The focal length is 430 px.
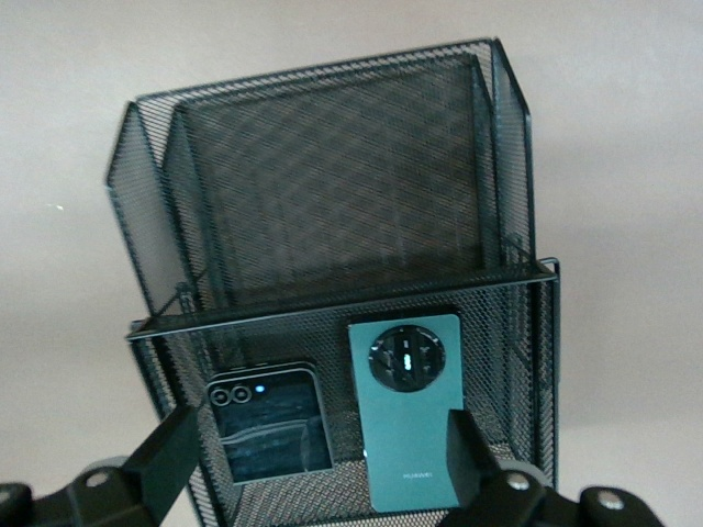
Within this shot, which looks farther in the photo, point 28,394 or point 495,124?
point 28,394

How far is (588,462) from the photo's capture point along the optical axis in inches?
18.11

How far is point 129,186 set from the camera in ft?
0.858

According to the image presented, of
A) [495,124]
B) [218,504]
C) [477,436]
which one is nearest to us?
[477,436]

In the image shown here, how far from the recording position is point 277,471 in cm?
29.1

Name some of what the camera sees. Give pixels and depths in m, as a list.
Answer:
- basket (331, 166): 0.360 m
- black phone (269, 424): 0.278 m
- green phone (412, 424): 0.280 m

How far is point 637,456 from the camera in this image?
45.7cm

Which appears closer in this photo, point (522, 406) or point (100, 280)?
point (522, 406)

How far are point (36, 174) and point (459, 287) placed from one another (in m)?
0.372

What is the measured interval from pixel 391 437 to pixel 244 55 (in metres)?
0.309

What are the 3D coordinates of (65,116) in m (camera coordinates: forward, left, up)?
(0.352, 0.242, 0.124)

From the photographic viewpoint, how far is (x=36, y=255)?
1.282 ft

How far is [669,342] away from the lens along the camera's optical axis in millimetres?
414

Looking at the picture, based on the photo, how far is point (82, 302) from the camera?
405mm

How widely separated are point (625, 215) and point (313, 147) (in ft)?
0.923

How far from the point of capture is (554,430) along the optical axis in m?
0.269

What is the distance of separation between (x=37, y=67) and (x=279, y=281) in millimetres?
261

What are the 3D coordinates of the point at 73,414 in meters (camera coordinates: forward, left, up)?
(0.446, 0.298, -0.158)
